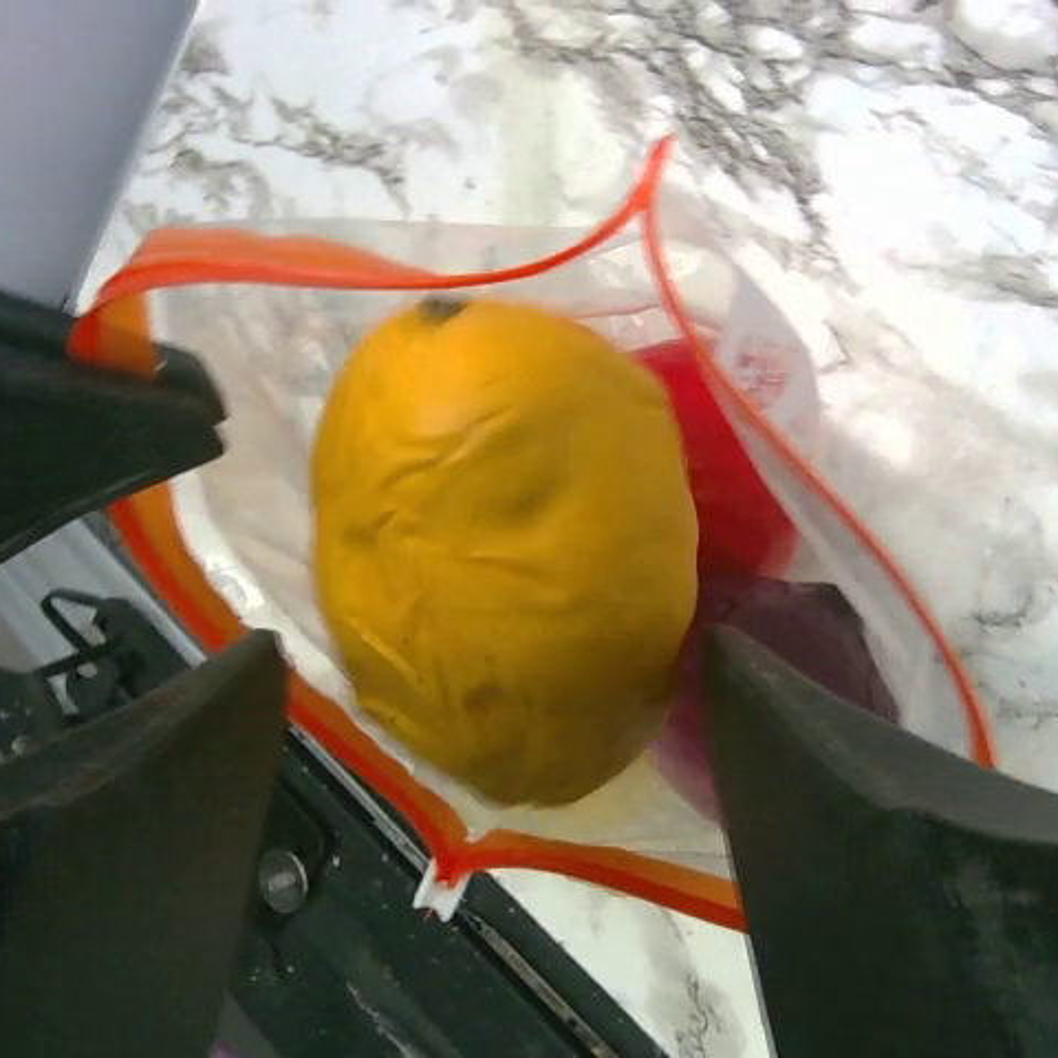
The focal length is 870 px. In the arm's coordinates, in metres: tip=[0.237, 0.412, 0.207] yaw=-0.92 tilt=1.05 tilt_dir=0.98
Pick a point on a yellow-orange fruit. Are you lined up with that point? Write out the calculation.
Yellow-orange fruit: at (499, 552)
Spot straight below the gripper: (490, 648)
Error right in the picture ≈ 0.016 m
Error up in the picture ≈ 0.014 m
Picture right, in the arm's axes = (cos(yaw), sin(yaw)) = (cos(-0.92), sin(-0.92)) = (0.606, -0.796)
Picture up, in the arm's axes = (-sin(yaw), cos(yaw)) = (0.796, 0.606)
Move = error right × picture right + error up × picture up = 0.016 × (0.606, -0.796) + 0.014 × (0.796, 0.606) = (0.021, -0.004) m
Goal = tip + move = (0.237, 0.412) + (0.021, -0.004) = (0.258, 0.408) m
Length of the move = √(0.021² + (-0.004)²) = 0.021 m
Lined up (within 0.02 m)? 0.021 ≥ 0.02, so no
